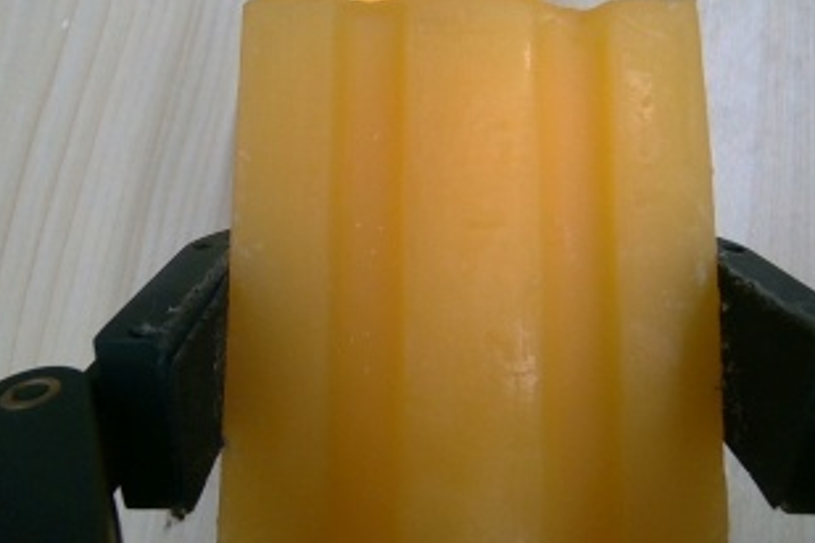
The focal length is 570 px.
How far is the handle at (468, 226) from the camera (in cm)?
7.9
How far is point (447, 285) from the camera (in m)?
0.07
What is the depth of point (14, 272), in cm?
21.3
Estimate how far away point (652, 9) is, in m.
0.08
